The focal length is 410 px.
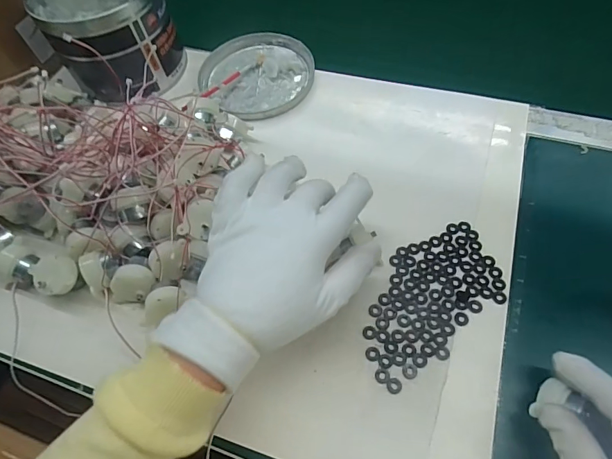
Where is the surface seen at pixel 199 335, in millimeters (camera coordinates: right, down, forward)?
(-62, 62, 242)

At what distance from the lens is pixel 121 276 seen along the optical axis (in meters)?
0.331

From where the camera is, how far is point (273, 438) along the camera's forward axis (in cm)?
28.8

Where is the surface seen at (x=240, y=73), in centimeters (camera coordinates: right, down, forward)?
(-7.5, -18.0, 48.0)

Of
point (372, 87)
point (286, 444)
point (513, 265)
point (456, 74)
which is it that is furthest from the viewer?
point (456, 74)

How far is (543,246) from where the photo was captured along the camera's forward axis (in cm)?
33.9

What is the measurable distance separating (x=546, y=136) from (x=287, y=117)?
259mm

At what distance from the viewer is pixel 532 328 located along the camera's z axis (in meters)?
0.307

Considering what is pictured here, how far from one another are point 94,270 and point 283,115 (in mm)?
236

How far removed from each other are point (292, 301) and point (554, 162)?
0.291 m

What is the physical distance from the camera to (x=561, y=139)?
0.393m

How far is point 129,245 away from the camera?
0.351m

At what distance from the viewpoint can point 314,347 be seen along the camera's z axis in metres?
0.313

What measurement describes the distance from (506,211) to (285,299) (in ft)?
0.732

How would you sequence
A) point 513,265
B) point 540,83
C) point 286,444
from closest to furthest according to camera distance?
point 286,444, point 513,265, point 540,83

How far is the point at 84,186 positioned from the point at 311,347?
0.749 feet

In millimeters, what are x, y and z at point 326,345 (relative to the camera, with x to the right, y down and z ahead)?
(16, 88, 313)

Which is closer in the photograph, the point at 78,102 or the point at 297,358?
the point at 297,358

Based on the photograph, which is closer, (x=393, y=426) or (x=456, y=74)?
(x=393, y=426)

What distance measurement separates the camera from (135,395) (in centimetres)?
23.0

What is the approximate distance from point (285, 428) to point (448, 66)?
0.952 meters

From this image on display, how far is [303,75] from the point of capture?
470mm

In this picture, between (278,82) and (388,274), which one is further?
(278,82)
